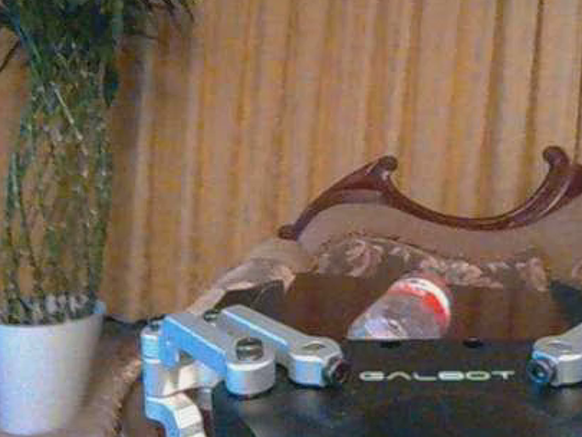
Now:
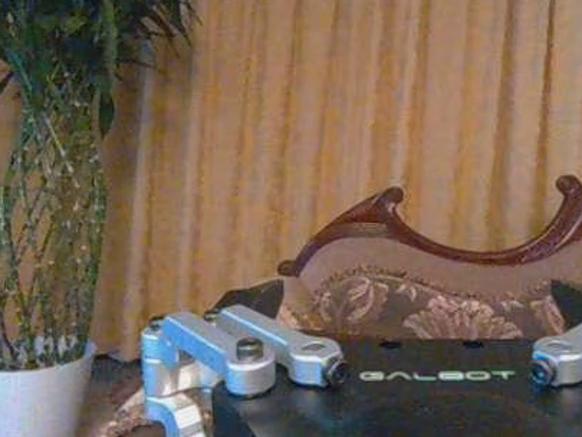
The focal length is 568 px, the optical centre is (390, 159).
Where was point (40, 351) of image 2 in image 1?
[53, 308]
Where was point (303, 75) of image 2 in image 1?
[301, 47]
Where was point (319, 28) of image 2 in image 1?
[316, 1]
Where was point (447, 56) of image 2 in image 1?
[440, 30]
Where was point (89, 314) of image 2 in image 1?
[98, 274]
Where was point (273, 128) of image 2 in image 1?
[271, 99]
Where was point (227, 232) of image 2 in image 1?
[227, 199]
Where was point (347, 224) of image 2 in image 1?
[343, 191]
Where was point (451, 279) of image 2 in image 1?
[442, 242]
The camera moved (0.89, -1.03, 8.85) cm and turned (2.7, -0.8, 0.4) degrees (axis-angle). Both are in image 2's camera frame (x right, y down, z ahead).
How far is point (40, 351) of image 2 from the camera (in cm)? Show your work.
Same point in image 1: (53, 308)
Lens distortion: small
Corrected for the turn = (53, 308) rotated by (-2.7, 0.8, -0.4) degrees = (60, 338)
Disparity in x = 60 - 40 = 20 px
Pixels from centre = 60 - 390 = -330 px
Depth = (focal length * move right - pixels from centre * move ahead) / disparity = (568 * 0.89 - (-330) * 8.85) / 20 = (505.52 - (-2920.5)) / 20 = 3426.02 / 20 = 171.3 cm
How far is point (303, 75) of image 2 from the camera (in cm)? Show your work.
Same point in image 1: (301, 47)
Lens distortion: small
Corrected for the turn = (301, 47) rotated by (-2.7, 0.8, -0.4) degrees = (309, 75)
Disparity in x = 309 - 303 = 6 px, too small to triangulate
Depth by eye ≈ 232.8 cm
